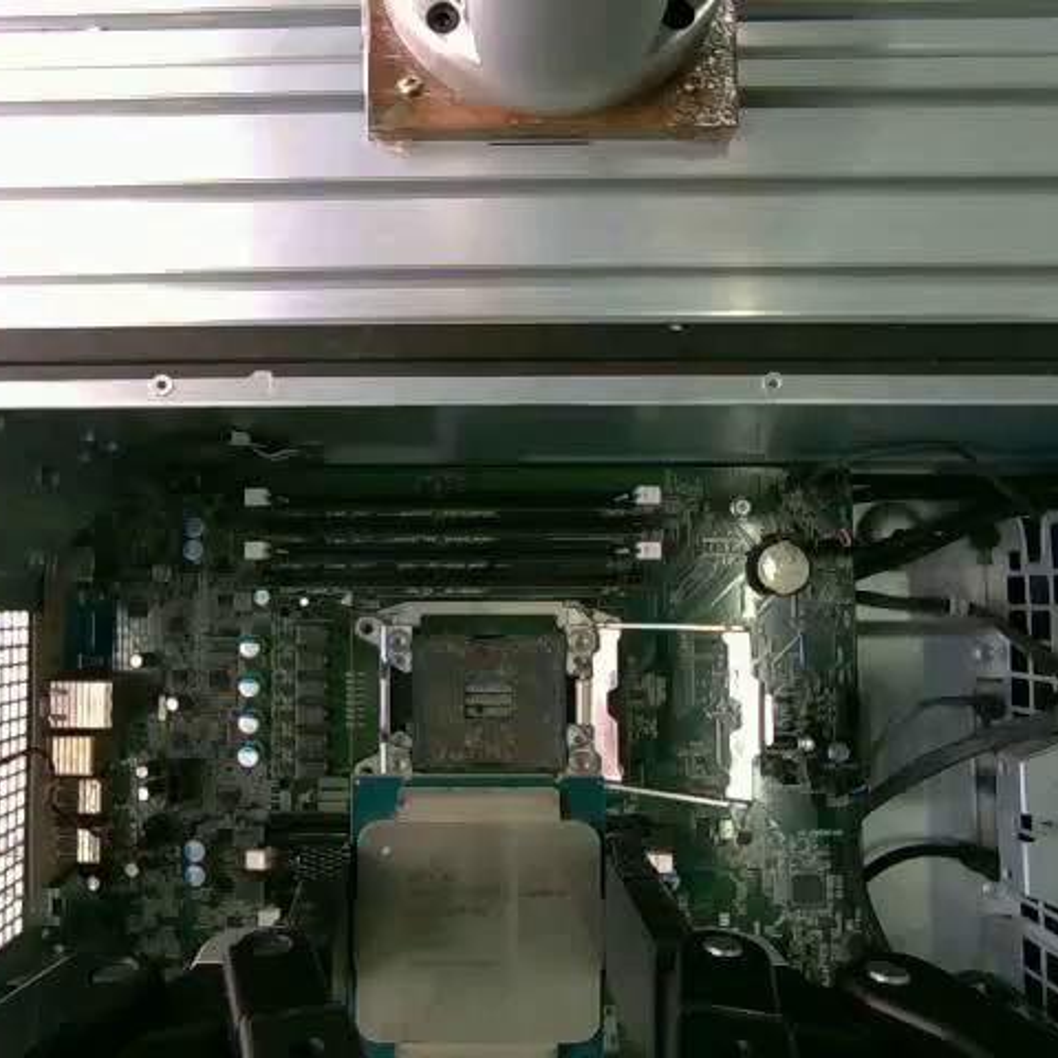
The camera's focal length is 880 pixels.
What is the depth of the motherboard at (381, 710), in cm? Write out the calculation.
Actual size: about 30.2 cm
Opposite edges: (47, 706), (856, 717)
Apparent size = sqrt((856 - 47)^2 + (717 - 706)^2) = 809 px
Depth = focal length * actual size / apparent size = 880 * 30.2 / 809 = 32.9 cm
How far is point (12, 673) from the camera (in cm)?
29.6
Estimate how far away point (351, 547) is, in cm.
34.3
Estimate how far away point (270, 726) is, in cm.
33.8
